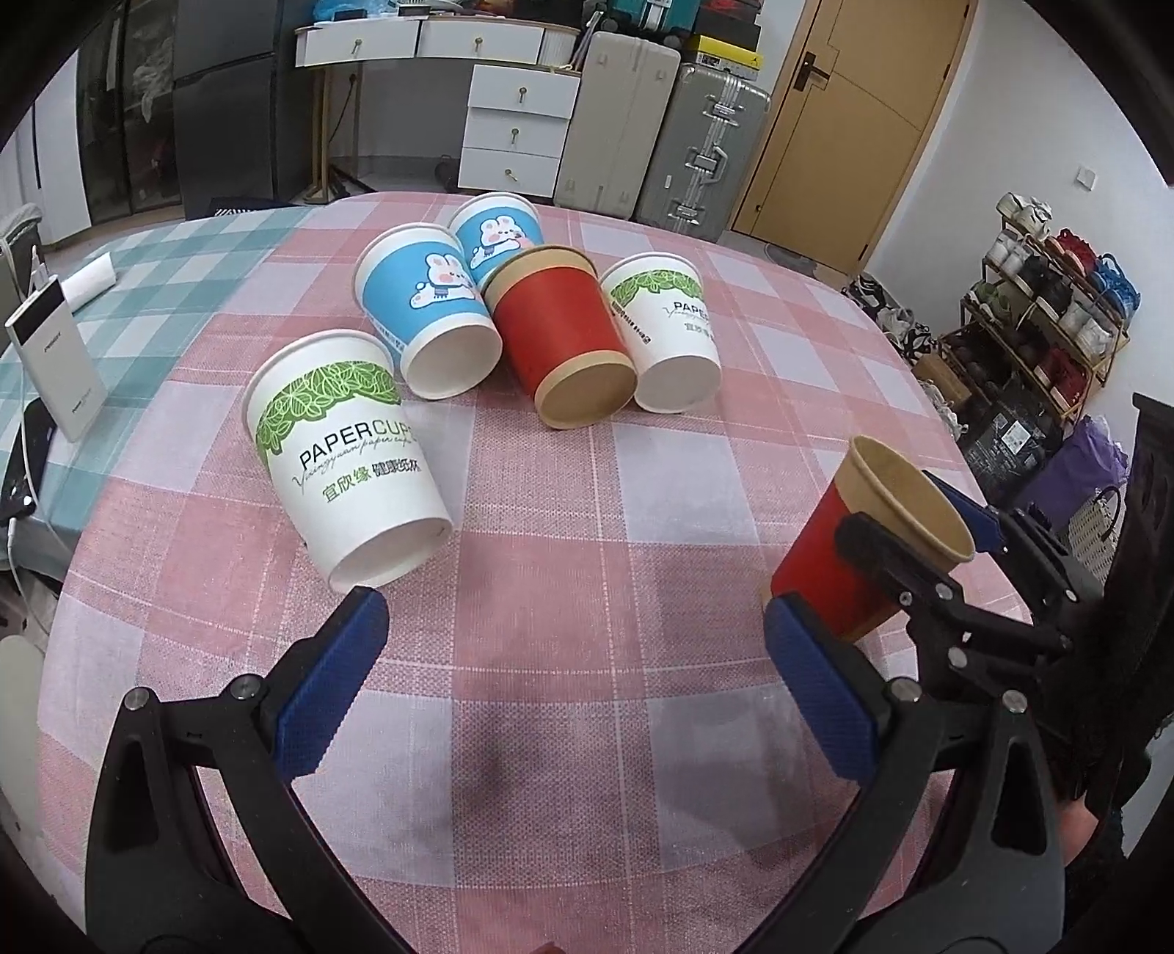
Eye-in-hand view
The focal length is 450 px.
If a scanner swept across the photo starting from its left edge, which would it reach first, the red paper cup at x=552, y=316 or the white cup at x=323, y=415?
the white cup
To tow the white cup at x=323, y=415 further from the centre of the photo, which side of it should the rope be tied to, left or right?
left
